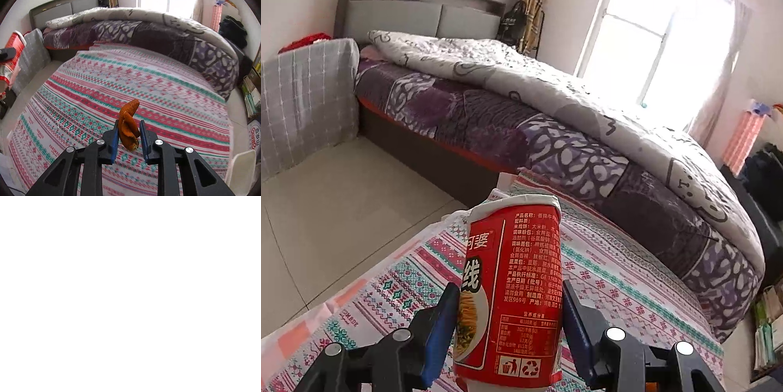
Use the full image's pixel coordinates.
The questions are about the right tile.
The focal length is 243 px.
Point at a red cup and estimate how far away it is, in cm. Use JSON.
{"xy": [514, 291], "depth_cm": 9.9}
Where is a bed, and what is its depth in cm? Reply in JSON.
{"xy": [553, 126], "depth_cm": 57.7}
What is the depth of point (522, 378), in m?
0.09
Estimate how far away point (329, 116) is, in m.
0.78
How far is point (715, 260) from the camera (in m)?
0.41
